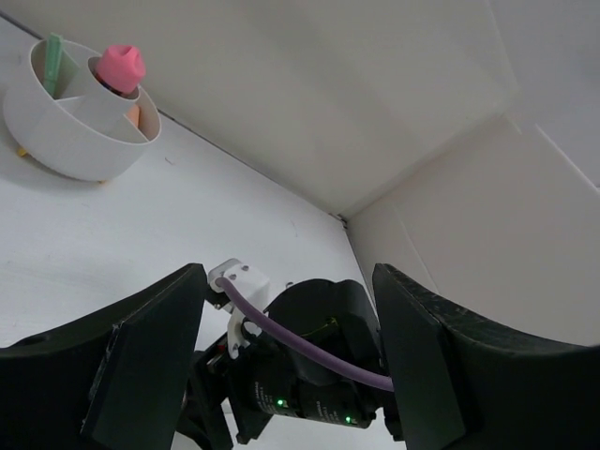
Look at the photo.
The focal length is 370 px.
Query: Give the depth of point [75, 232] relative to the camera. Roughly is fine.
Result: 0.40 metres
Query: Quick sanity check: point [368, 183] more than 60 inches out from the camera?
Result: No
